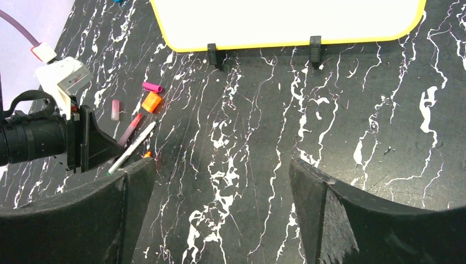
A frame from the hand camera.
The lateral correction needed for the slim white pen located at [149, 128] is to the left.
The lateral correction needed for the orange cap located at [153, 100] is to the left.
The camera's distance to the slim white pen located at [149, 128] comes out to 16.0 inches.
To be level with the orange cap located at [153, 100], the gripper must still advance 8.9 inches.
